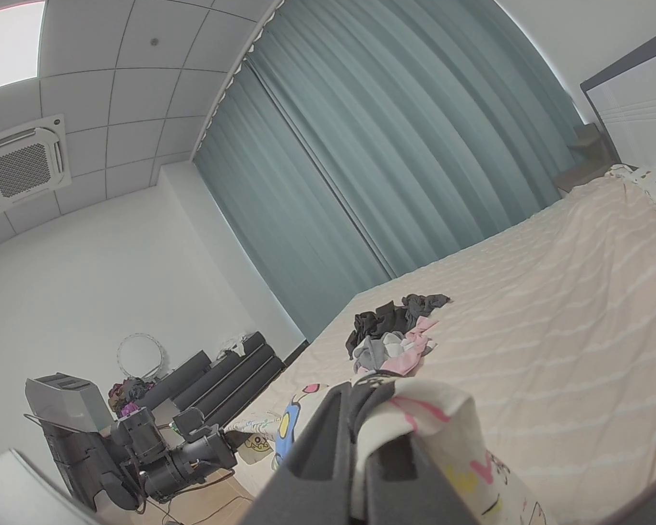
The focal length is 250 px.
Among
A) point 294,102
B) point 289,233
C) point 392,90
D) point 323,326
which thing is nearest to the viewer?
point 392,90

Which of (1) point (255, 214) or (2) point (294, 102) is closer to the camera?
(2) point (294, 102)

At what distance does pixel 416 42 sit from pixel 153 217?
10.883ft

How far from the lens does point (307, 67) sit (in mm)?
1662

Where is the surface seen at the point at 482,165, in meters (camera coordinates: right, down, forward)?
(0.956, -0.602, 1.306)

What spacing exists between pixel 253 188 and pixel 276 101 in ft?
3.00

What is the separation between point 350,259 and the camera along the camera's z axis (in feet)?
7.17

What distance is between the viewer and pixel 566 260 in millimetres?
535

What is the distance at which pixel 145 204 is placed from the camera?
2770mm

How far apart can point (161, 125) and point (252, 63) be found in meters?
1.15

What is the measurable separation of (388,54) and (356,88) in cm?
32.9

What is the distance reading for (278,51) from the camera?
1.72 metres

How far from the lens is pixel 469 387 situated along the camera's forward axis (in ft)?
1.55

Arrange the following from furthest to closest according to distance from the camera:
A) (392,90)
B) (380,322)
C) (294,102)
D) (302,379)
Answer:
(294,102), (392,90), (302,379), (380,322)

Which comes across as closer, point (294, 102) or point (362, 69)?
point (362, 69)

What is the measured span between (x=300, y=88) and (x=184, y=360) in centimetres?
291.5

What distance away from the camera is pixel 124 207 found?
2.58 m

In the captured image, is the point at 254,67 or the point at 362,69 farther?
the point at 254,67

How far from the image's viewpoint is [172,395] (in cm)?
196.2

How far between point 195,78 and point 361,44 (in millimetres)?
1591

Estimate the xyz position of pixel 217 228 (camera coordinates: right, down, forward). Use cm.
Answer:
(-136.9, -41.3, 293.9)

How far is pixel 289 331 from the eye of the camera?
9.874 feet

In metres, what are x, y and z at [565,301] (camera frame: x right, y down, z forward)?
(0.580, 0.103, 0.445)
